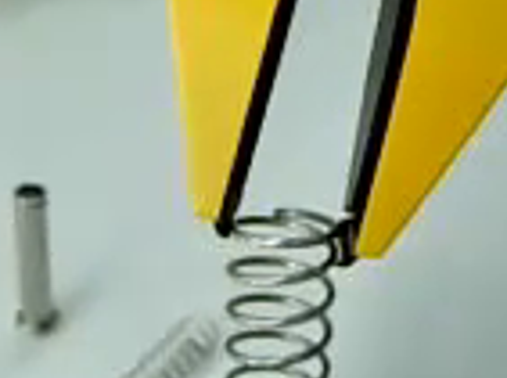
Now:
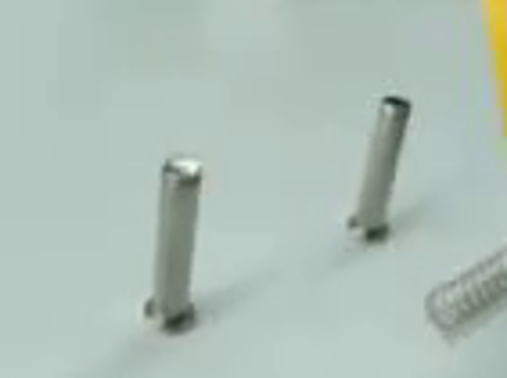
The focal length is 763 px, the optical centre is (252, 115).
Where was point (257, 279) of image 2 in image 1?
out of view
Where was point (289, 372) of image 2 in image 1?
out of view
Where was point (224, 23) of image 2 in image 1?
out of view
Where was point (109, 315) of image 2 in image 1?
out of view
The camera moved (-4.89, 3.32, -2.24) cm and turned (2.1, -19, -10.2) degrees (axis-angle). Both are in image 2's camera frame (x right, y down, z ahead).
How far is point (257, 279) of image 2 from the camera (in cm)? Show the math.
Same point in image 1: out of view, so can't triangulate
Estimated depth ≈ 27.1 cm
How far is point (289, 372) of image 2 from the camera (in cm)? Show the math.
Same point in image 1: out of view, so can't triangulate
Estimated depth ≈ 23.0 cm
